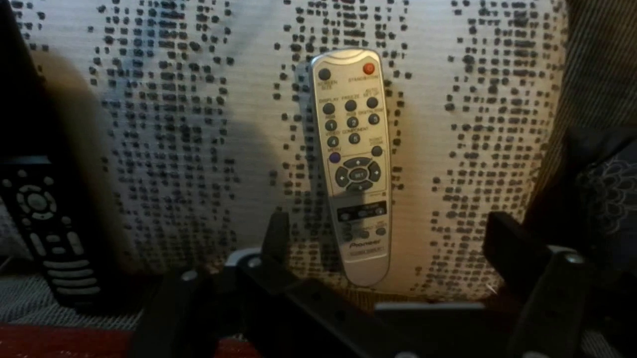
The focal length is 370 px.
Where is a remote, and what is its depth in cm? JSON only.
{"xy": [350, 112], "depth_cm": 24.3}
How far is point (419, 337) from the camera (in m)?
0.082
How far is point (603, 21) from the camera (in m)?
0.372
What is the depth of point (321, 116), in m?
0.241
